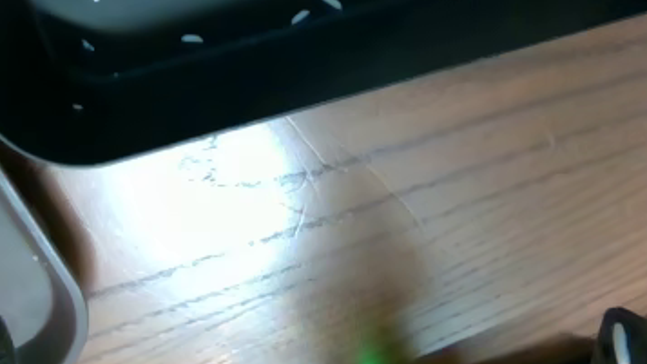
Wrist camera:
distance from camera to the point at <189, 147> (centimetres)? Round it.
21
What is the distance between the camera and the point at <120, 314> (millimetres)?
238
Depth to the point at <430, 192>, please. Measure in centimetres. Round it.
24
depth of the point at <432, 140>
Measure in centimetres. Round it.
22
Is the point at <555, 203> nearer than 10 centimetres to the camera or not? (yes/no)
No.
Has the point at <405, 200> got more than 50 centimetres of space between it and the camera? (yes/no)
No.
